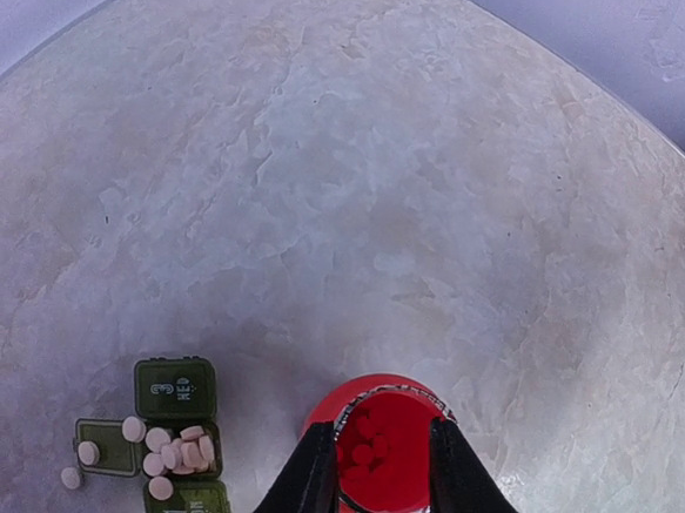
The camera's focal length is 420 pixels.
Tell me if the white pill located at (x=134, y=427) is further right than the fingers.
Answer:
no
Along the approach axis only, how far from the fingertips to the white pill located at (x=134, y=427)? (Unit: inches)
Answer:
1.5 in ahead.
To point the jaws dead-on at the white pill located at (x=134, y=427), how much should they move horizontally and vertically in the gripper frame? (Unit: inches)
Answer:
Move the gripper 4.5 in left and 2.5 in down.
